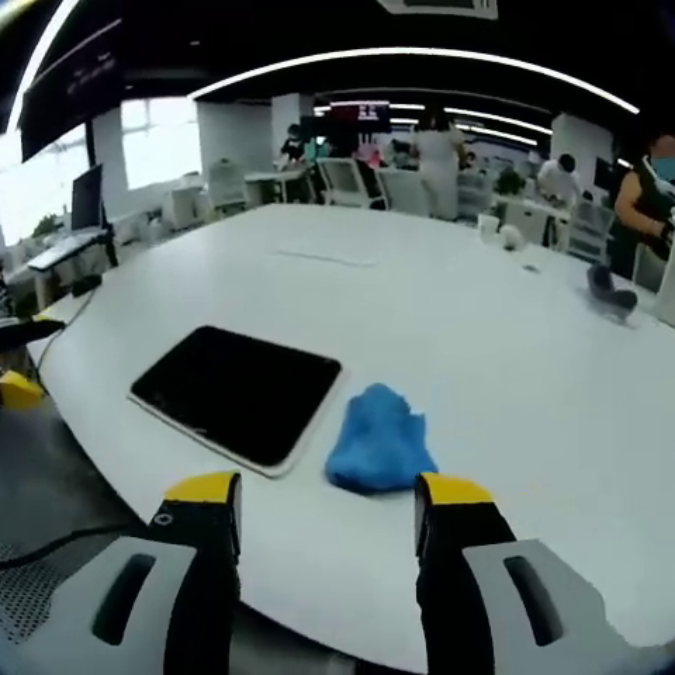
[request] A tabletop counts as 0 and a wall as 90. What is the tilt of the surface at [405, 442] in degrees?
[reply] 29°.
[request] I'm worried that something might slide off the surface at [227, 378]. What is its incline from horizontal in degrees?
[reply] 1°.
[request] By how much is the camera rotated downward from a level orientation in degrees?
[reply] 35°.
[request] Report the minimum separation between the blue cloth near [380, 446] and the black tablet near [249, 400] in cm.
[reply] 3.1 centimetres.
